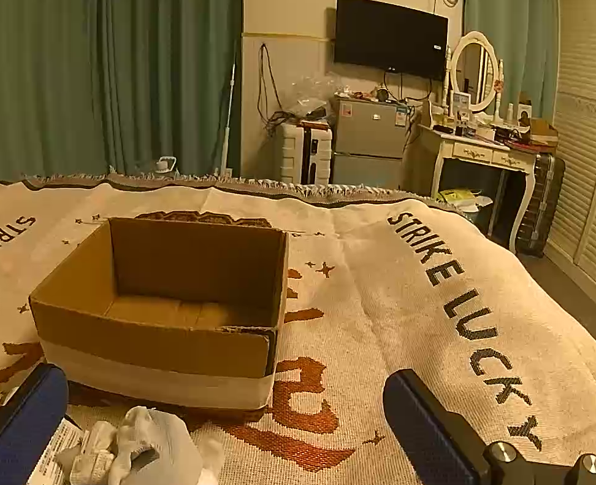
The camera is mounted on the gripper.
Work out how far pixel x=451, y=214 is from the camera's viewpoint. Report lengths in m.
about 0.769 meters

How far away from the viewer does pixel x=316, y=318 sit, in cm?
about 46.0 centimeters

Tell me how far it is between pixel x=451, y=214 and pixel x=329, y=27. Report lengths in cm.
about 177.5 centimeters

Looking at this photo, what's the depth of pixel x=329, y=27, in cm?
about 203.9 centimeters

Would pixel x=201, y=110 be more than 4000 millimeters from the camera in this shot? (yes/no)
no

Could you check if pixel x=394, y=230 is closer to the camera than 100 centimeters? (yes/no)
yes

